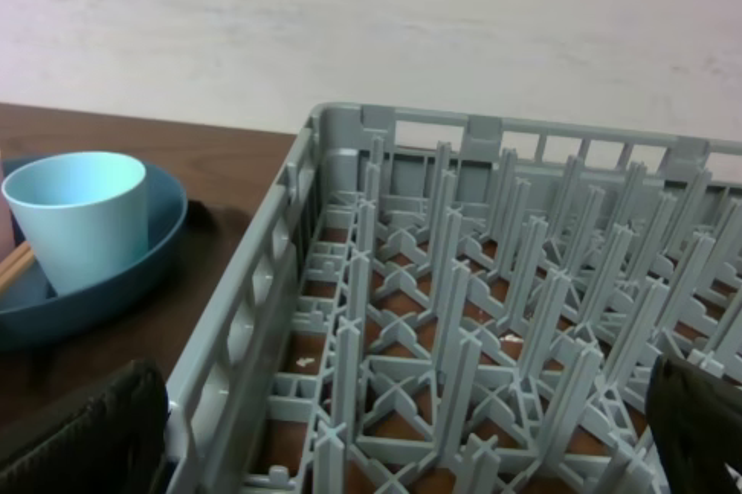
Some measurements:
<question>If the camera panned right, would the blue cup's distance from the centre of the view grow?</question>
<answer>Yes</answer>
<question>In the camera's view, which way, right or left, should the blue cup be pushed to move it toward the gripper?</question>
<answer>Right</answer>
